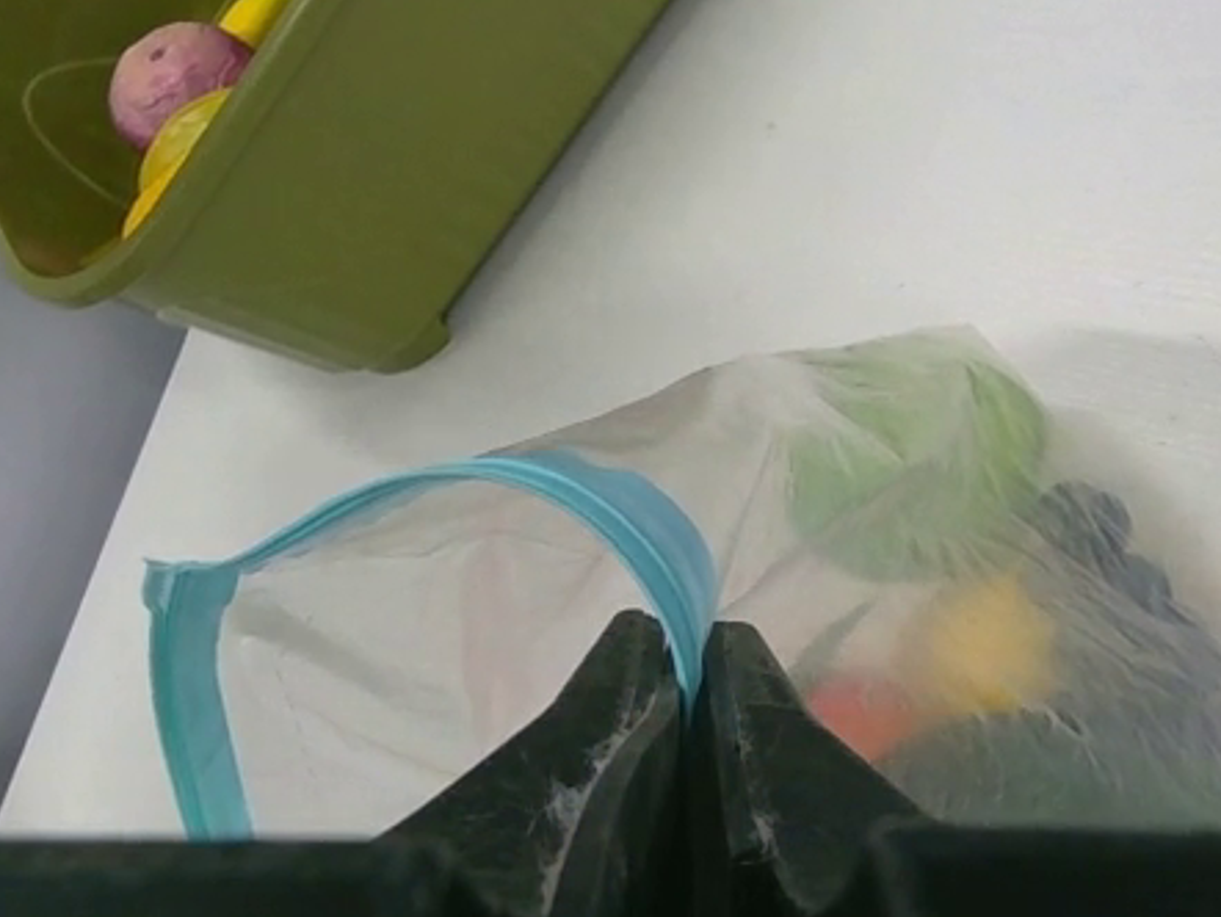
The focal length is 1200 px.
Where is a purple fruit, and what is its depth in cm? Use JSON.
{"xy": [189, 59], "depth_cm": 58.2}
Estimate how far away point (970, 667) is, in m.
0.347
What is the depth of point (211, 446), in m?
0.663
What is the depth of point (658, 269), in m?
0.518
